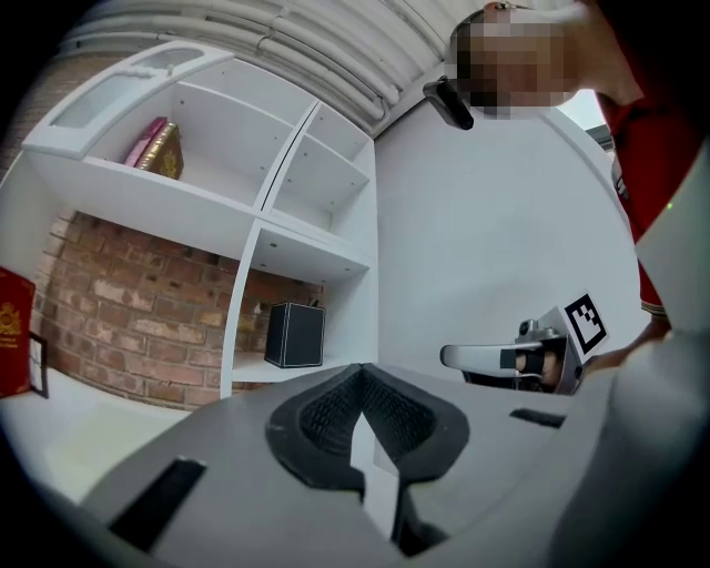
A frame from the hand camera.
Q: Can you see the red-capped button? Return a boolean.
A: false
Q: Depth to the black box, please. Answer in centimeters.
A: 28.4
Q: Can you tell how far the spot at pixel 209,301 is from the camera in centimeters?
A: 40.1
